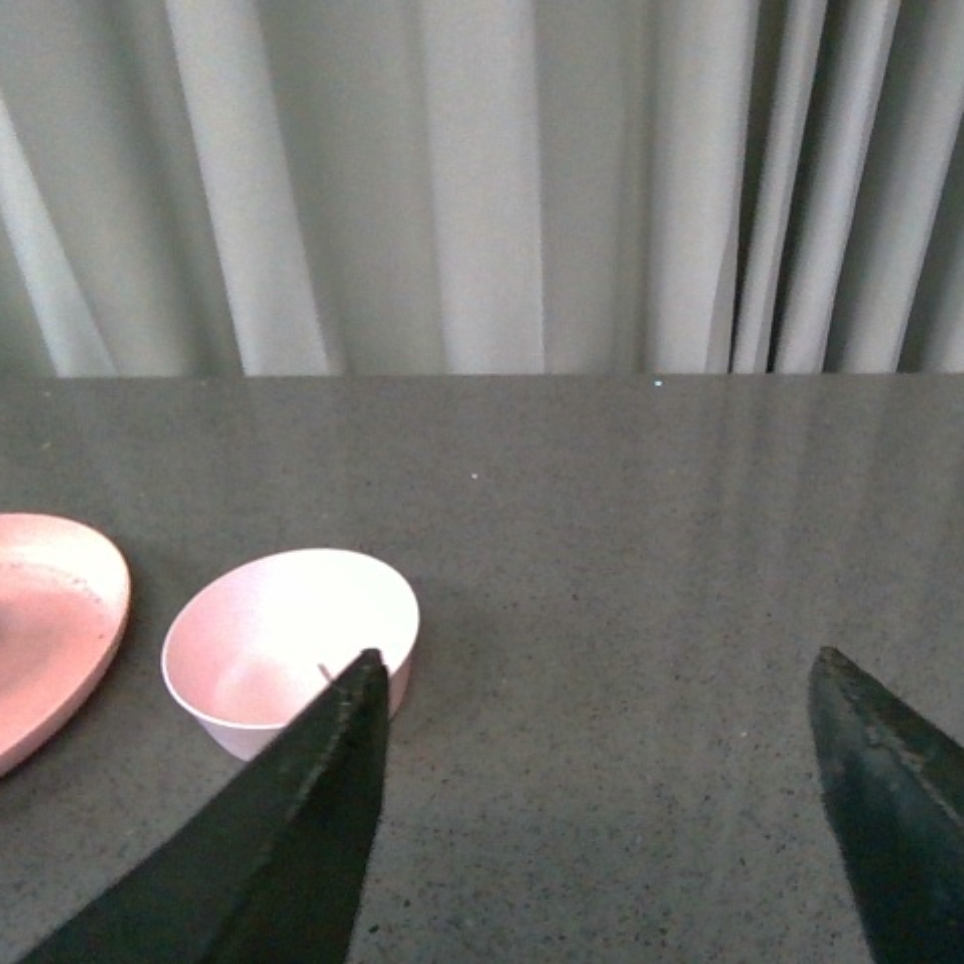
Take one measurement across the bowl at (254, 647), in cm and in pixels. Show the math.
True size ~ 11.9 cm
Edge pixels: (167, 686), (416, 608)
Size in the image = sqrt((416 - 167)**2 + (686 - 608)**2) = 261 px
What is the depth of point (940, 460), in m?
0.601
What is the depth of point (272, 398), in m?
0.695
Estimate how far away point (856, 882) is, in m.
0.087
